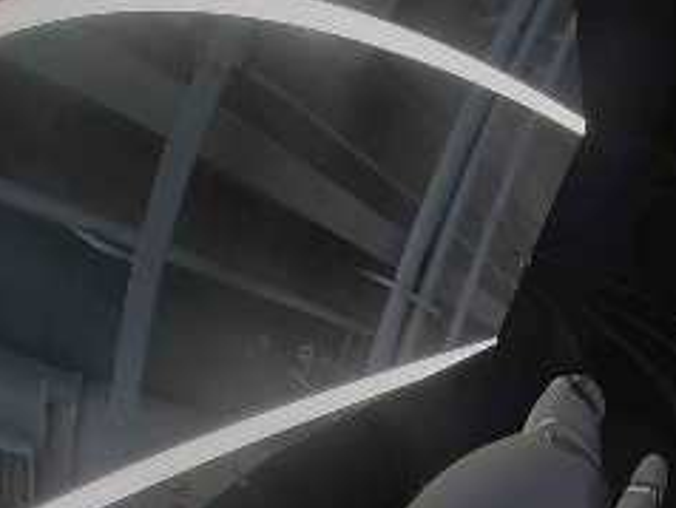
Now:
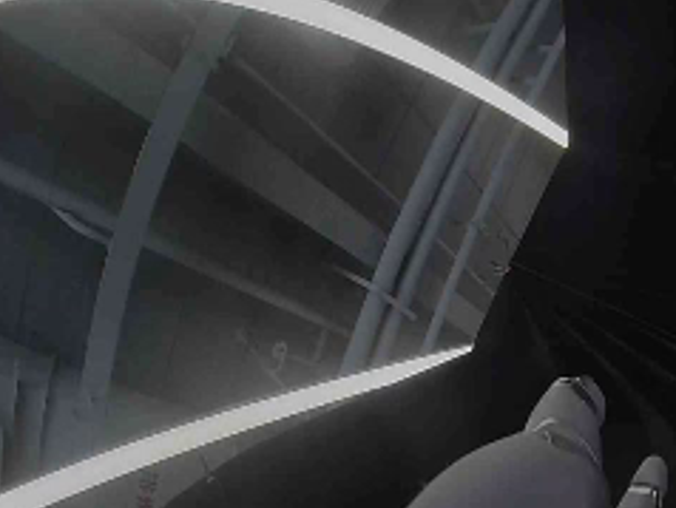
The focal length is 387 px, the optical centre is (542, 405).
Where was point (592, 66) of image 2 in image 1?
[605, 52]
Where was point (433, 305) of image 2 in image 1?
[455, 300]
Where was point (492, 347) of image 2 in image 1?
[518, 339]
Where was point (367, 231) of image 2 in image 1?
[387, 230]
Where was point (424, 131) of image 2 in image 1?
[440, 128]
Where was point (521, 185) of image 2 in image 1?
[538, 176]
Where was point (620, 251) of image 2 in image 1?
[642, 236]
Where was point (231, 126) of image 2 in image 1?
[247, 136]
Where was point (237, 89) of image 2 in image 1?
[251, 100]
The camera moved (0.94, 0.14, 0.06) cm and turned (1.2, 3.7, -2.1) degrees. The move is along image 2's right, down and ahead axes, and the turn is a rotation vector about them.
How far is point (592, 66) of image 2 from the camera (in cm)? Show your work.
Same point in image 1: (605, 52)
Lens distortion: too large to triangulate
Depth: about 145.0 cm
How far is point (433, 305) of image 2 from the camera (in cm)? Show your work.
Same point in image 1: (455, 300)
Lens distortion: too large to triangulate
Depth: about 297.2 cm
